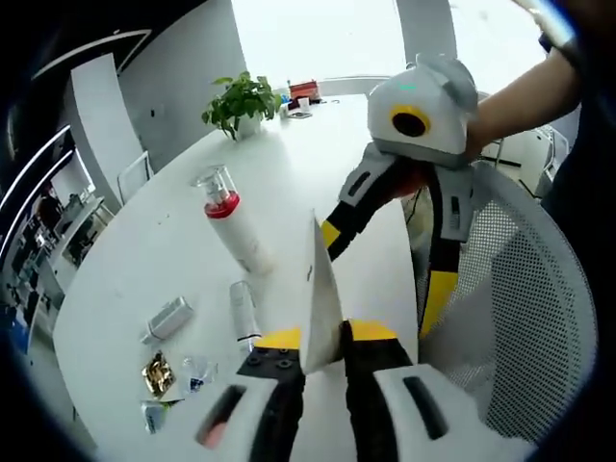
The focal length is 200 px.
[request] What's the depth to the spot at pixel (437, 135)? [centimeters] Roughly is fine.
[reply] 10cm
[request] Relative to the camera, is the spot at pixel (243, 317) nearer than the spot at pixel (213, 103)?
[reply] Yes
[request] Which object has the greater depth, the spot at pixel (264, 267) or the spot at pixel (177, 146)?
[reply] The spot at pixel (177, 146)
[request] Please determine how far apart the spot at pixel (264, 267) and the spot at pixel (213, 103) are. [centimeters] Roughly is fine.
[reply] 86cm
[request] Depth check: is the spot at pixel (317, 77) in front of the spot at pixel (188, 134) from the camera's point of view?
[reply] Yes
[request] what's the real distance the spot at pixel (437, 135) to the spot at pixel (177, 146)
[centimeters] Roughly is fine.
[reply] 348cm
